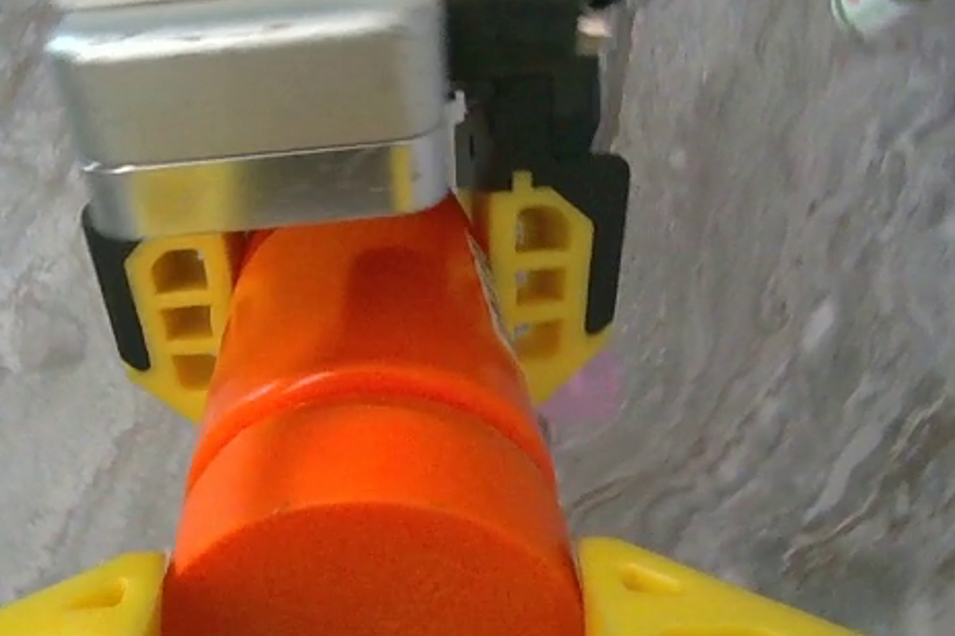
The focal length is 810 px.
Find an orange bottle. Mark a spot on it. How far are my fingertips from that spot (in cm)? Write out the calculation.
Where the fingertips would meet: at (368, 591), depth ≈ 9.3 cm
Orange bottle: at (372, 595), depth ≈ 8.0 cm
Ahead = object depth - fingertip depth = 8.0 - 9.3 = -1.3 cm
Right of the fingertips ≈ 0.0 cm
Down from the fingertips ≈ -0.5 cm
Total distance = √(ahead² + right² + down²) = √((-1.3)² + 0.0² + (-0.5)²) = 1.4 cm
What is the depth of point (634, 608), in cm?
7.4
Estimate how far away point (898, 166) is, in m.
0.451
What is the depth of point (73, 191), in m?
0.364
